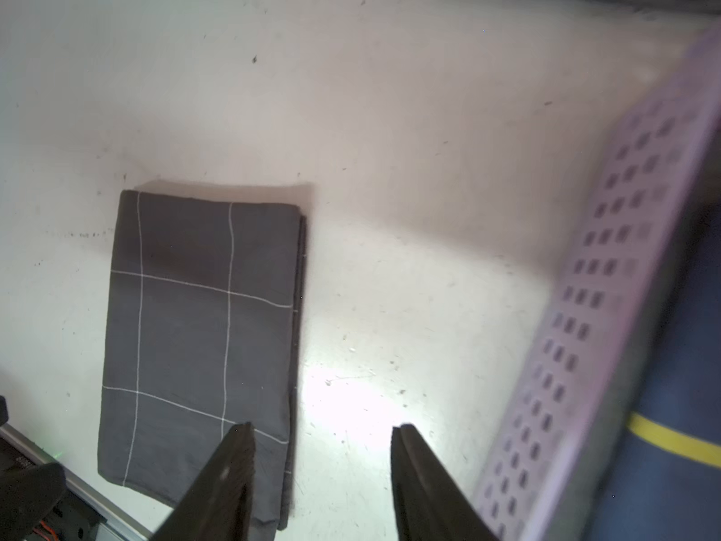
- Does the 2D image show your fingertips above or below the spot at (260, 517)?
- In the 2D image, the fingertips are above the spot at (260, 517).
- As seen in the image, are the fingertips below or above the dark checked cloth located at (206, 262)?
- The fingertips appear below the dark checked cloth located at (206, 262) in the image.
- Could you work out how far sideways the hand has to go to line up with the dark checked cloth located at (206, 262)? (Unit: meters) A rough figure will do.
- 0.10 m left, more or less.
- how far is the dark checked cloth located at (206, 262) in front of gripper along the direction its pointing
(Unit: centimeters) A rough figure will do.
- 16 cm.
